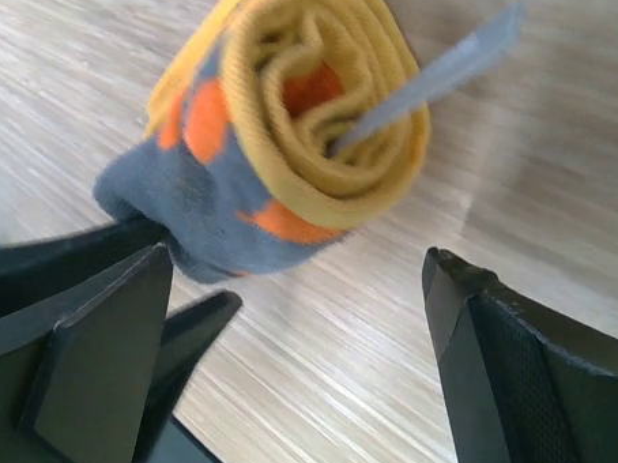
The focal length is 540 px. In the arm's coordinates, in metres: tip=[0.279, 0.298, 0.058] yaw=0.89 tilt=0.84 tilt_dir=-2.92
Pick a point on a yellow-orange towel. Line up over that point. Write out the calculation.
Yellow-orange towel: at (300, 49)
Spot straight below the gripper: (298, 260)
Error right in the image ≈ -0.008 m
Error up in the image ≈ 0.056 m
Image right, in the arm's axes = (cos(yaw), sin(yaw)) = (cos(0.89), sin(0.89)) = (0.629, 0.777)
Image up, in the arm's axes = (-sin(yaw), cos(yaw)) = (-0.777, 0.629)
Move = error right × image right + error up × image up = -0.008 × (0.629, 0.777) + 0.056 × (-0.777, 0.629) = (-0.049, 0.029) m
New position = tip + move = (0.279, 0.298) + (-0.049, 0.029) = (0.230, 0.327) m
Length of the move = √((-0.049)² + 0.029²) = 0.057 m
Lined up before moving (within 0.02 m)? 0.057 ≥ 0.02, so no
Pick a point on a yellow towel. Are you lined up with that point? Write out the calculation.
Yellow towel: at (316, 15)
Spot straight below the gripper: (298, 260)
Error right in the image ≈ -0.010 m (measured in the arm's xy plane; from this camera angle, the point appears right of the landing spot)
Error up in the image ≈ 0.064 m
Image right, in the arm's axes = (cos(yaw), sin(yaw)) = (cos(0.89), sin(0.89)) = (0.629, 0.777)
Image up, in the arm's axes = (-sin(yaw), cos(yaw)) = (-0.777, 0.629)
Move = error right × image right + error up × image up = -0.010 × (0.629, 0.777) + 0.064 × (-0.777, 0.629) = (-0.056, 0.032) m
New position = tip + move = (0.279, 0.298) + (-0.056, 0.032) = (0.223, 0.330) m
Length of the move = √((-0.056)² + 0.032²) = 0.064 m
Lined up (within 0.02 m)? 0.064 ≥ 0.02, so no
